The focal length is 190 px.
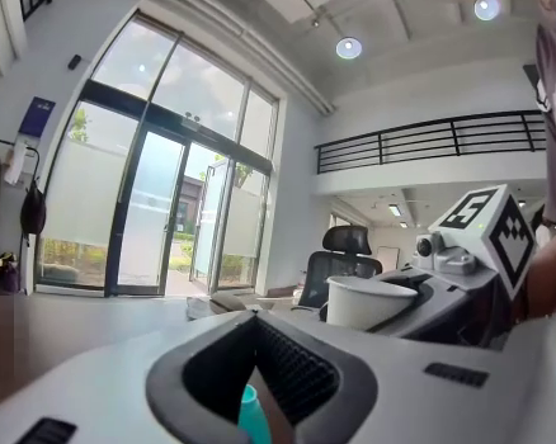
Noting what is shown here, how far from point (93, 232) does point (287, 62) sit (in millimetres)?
4482

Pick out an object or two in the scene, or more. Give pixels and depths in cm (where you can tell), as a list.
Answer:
- teal container (250, 428)
- white cup (364, 301): 12.1 cm

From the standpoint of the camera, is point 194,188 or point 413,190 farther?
point 413,190

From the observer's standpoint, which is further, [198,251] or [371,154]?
[371,154]

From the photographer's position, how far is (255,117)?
145.50 inches

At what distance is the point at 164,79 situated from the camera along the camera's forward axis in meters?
2.215

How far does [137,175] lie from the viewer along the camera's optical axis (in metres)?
2.108

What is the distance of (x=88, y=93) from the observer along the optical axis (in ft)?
4.723

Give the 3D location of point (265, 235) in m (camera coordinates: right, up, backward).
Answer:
(-0.231, -0.263, -3.724)

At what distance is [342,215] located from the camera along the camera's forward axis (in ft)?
18.341

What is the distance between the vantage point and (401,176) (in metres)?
3.301

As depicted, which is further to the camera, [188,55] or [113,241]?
[188,55]

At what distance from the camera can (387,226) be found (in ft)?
20.893

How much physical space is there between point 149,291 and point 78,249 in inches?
43.51

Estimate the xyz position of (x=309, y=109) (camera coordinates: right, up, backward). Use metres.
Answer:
(0.861, 2.873, -4.497)

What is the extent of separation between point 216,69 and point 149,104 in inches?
65.34

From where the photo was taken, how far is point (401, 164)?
10.869 feet

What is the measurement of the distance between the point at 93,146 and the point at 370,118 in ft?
16.809
